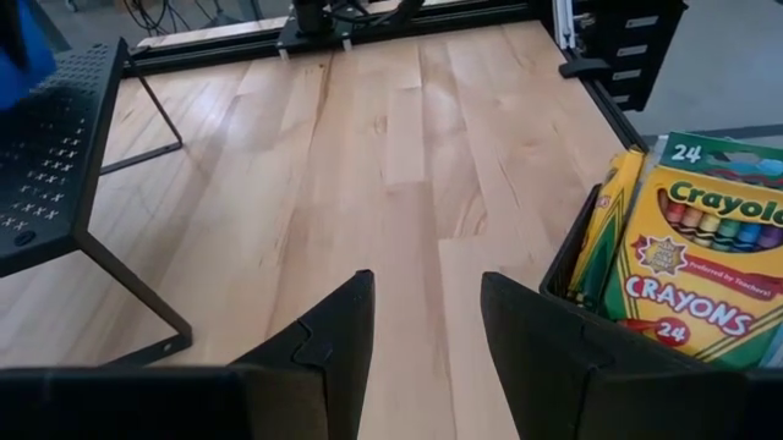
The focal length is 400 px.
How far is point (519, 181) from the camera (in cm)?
38.1
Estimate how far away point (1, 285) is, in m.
0.39
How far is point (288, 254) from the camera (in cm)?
35.9
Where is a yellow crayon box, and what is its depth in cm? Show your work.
Pixel: (694, 286)
Edge pixels: (679, 349), (733, 182)
Size in the image = sqrt((733 - 679)^2 + (349 - 182)^2) = 176 px
Physical size: about 8.9 cm
Depth = focal length * physical size / size in the image = 400 * 8.9 / 176 = 20.2 cm
